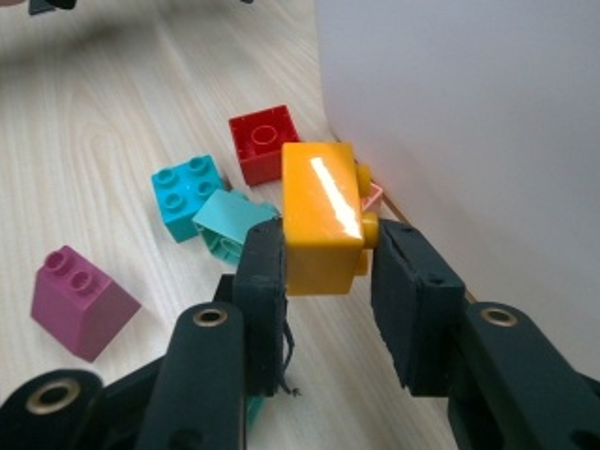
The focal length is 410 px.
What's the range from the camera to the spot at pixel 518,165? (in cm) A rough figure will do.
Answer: 10cm
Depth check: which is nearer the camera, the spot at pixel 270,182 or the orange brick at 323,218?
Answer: The orange brick at 323,218
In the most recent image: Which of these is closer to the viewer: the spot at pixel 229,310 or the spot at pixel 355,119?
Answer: The spot at pixel 229,310
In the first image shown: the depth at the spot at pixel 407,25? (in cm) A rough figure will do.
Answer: 12cm
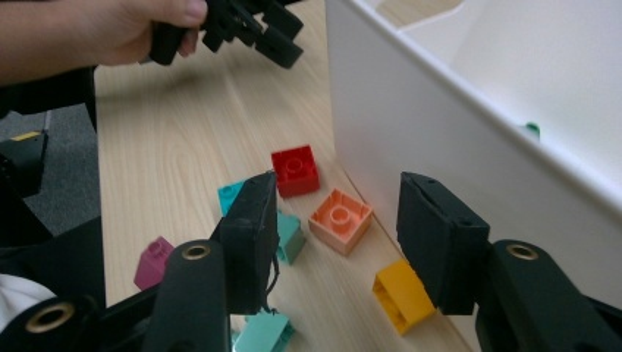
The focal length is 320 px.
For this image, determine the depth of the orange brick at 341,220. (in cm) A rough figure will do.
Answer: 22cm
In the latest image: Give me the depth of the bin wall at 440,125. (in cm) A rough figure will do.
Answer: 11cm
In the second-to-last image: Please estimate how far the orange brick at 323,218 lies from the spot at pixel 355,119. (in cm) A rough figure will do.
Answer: 10cm
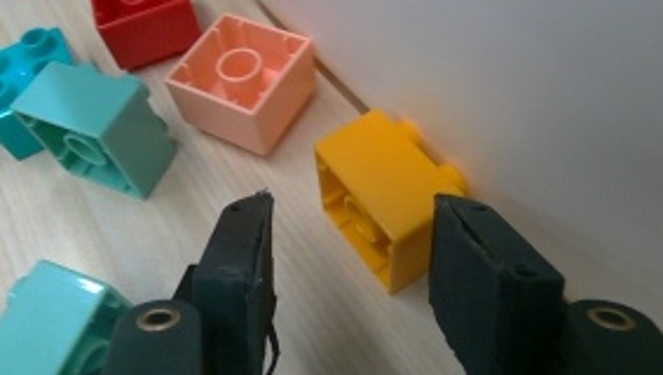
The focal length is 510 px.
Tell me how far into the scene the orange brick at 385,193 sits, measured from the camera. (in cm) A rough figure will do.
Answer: 11cm
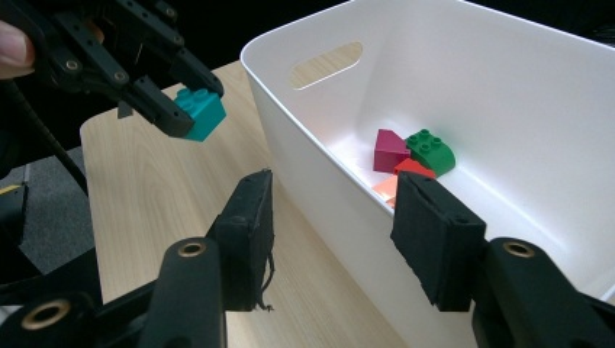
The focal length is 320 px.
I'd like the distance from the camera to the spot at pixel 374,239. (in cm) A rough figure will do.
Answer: 16cm
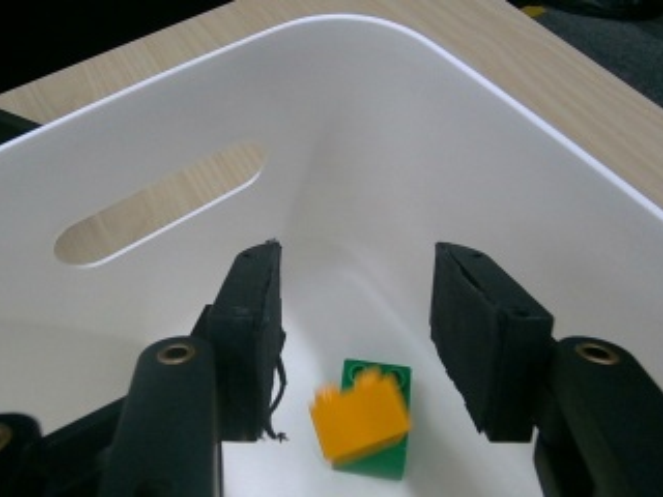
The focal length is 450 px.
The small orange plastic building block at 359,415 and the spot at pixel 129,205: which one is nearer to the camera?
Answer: The small orange plastic building block at 359,415
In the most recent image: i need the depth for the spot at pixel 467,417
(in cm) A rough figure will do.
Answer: 22cm
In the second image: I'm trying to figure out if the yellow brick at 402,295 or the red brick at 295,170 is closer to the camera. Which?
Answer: The yellow brick
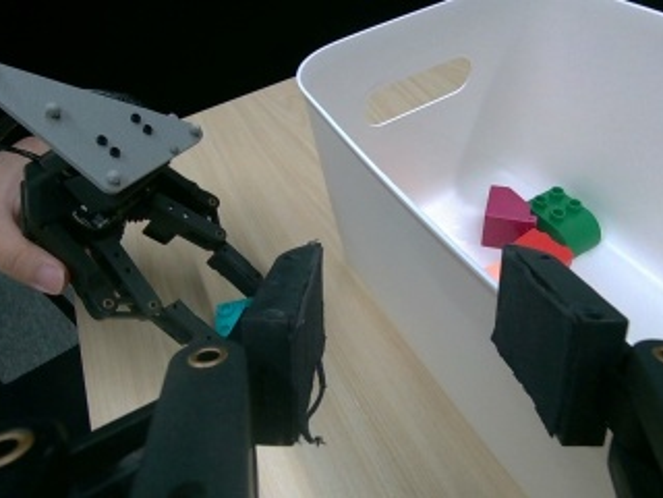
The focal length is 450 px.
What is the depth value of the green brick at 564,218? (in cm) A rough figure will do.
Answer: 29cm
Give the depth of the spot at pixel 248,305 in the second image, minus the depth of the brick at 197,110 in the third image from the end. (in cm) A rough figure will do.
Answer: -13cm
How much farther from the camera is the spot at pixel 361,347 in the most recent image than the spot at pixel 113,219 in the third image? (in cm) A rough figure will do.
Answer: 14cm
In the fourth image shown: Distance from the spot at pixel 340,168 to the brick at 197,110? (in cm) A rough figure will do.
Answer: 11cm
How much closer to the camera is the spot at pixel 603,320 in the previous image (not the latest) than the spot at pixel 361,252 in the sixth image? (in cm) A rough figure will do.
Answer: 13cm
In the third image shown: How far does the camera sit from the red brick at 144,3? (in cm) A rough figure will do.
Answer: 17cm
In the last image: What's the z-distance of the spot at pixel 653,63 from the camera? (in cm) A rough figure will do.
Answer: 23cm
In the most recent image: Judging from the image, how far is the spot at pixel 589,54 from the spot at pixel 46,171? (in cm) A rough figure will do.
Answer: 31cm
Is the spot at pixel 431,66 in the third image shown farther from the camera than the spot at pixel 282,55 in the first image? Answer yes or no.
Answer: No
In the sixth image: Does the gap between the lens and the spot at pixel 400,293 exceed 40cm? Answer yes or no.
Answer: No
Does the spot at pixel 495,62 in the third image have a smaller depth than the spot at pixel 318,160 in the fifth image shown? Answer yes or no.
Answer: Yes
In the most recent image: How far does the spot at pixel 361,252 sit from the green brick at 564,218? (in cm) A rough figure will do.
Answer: 14cm
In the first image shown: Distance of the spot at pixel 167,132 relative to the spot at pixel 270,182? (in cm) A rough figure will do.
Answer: 8cm
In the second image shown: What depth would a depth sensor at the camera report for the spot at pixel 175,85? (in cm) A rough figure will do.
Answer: 35cm
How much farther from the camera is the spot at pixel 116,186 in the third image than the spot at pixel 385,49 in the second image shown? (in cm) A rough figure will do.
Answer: 3cm
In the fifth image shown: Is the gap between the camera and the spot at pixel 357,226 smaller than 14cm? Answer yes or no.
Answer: No
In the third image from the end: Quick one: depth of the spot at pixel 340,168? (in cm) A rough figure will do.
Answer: 15cm
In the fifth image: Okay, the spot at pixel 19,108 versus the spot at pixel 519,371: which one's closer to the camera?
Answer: The spot at pixel 519,371
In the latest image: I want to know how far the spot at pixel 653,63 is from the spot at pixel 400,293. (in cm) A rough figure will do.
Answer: 18cm
